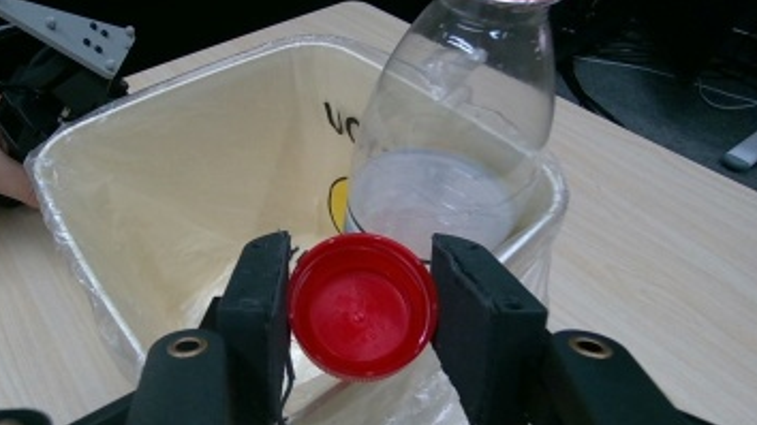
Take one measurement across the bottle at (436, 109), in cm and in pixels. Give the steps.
Real span ≈ 5.5 cm
Edges: (372, 96), (548, 132)
Apparent span = √((548 − 372)² + (132 − 96)²) = 180 px
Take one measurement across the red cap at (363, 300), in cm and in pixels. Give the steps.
Real span ≈ 2.9 cm
Edges: (363, 233), (363, 379)
Apparent span = 379 − 233 = 146 px
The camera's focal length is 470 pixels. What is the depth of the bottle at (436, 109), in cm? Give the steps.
Distance from the camera = focal length × real span ÷ apparent span = 470 × 5.5 ÷ 180 = 14.4 cm
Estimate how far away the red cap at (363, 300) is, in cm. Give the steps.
Distance from the camera = focal length × real span ÷ apparent span = 470 × 2.9 ÷ 146 = 9.3 cm
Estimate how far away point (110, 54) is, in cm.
28.3
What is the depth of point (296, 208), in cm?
31.0
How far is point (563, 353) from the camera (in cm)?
6.6
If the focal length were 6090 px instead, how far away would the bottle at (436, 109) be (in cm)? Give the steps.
Distance from the camera = focal length × real span ÷ apparent span = 6090 × 5.5 ÷ 180 = 186.1 cm
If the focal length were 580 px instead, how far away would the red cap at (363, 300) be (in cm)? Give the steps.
Distance from the camera = focal length × real span ÷ apparent span = 580 × 2.9 ÷ 146 = 11.5 cm
